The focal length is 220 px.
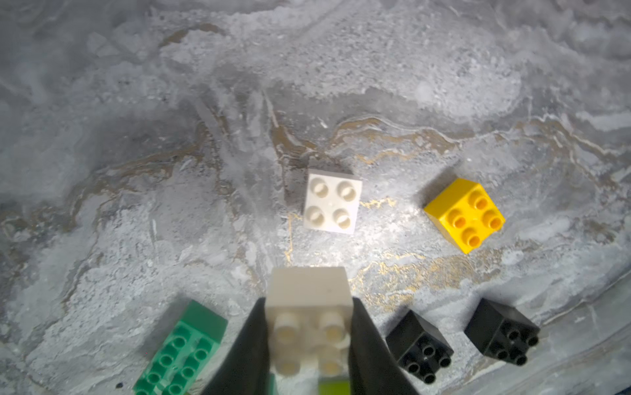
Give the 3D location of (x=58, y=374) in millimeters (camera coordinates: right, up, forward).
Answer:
(-190, -131, 167)

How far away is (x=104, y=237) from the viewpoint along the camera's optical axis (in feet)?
0.48

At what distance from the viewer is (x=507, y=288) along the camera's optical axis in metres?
0.17

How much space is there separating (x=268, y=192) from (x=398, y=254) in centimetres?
10.1

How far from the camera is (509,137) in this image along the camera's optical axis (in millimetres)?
144

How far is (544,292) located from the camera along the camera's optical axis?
17.2cm

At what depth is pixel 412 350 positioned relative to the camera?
15.6 centimetres

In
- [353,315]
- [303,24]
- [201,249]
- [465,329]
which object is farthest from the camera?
[465,329]

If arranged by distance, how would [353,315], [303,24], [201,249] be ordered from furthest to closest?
1. [201,249]
2. [303,24]
3. [353,315]

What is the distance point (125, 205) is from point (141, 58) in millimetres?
84

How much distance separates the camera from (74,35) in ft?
0.40

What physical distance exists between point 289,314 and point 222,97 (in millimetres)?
116

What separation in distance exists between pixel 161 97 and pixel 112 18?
0.04 metres

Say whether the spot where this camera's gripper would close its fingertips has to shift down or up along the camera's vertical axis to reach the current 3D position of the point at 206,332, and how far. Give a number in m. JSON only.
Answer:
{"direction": "down", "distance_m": 0.038}

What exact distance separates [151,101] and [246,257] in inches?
4.25

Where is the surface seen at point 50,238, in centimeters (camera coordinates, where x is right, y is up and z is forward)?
(-17.1, -3.0, 14.5)

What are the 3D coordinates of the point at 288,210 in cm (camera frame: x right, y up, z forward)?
(-1.6, -1.3, 14.9)

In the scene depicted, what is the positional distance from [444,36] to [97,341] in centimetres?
30.3

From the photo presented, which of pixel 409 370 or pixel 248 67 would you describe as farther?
pixel 409 370

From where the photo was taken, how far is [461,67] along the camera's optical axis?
13.4 cm

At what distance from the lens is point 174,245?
15.0cm

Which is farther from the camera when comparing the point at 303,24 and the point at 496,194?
the point at 496,194

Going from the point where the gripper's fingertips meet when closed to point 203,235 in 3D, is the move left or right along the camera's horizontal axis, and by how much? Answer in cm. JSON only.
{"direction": "left", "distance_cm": 7.3}

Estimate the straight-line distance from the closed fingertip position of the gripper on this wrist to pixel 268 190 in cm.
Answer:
7.6

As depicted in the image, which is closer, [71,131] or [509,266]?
[71,131]

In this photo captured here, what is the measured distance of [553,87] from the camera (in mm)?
138

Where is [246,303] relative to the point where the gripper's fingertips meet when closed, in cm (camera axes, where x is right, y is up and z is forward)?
(-4.8, -2.8, 6.7)
